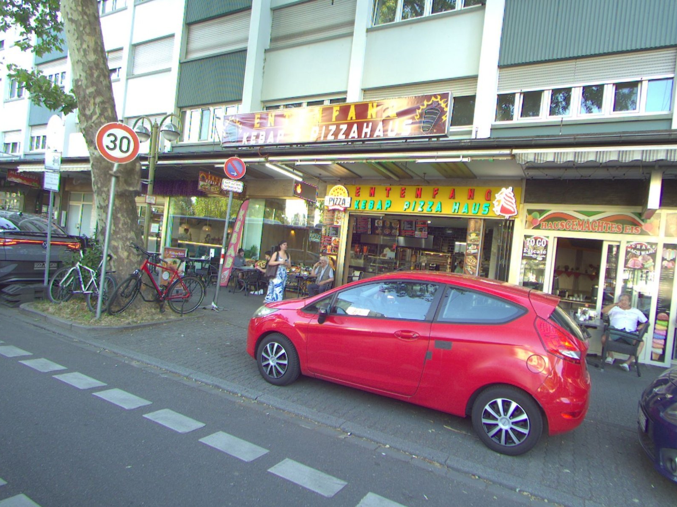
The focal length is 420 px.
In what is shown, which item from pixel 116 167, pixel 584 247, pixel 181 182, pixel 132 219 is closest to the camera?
pixel 116 167

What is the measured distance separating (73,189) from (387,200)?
14973 mm

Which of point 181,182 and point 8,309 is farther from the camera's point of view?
point 181,182

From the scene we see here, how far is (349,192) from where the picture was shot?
11133 mm

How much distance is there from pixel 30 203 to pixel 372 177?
18567mm

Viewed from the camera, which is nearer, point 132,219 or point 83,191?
point 132,219

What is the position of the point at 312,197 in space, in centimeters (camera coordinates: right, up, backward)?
(-67, 141, -1101)

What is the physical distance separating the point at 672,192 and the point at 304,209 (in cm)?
843

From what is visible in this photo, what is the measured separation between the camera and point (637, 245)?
786cm

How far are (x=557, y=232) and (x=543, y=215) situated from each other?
0.45m

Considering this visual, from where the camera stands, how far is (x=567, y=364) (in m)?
3.46

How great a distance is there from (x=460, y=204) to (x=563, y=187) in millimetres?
2111

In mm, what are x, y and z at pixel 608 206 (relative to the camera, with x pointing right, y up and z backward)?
(5302, 895, -8102)

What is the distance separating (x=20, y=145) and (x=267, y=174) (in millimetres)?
15756

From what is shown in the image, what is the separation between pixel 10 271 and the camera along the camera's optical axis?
26.0 ft

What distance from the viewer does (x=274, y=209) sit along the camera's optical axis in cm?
1361

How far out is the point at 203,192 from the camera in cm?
1168

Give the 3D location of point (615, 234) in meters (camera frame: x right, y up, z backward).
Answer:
(5.41, 0.35, -8.03)

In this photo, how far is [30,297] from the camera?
7.47 meters

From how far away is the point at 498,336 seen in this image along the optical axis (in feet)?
12.1

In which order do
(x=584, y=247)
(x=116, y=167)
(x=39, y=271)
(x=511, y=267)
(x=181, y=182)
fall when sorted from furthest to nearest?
1. (x=181, y=182)
2. (x=584, y=247)
3. (x=511, y=267)
4. (x=39, y=271)
5. (x=116, y=167)

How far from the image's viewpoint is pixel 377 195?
422 inches

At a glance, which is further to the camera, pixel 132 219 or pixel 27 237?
pixel 27 237
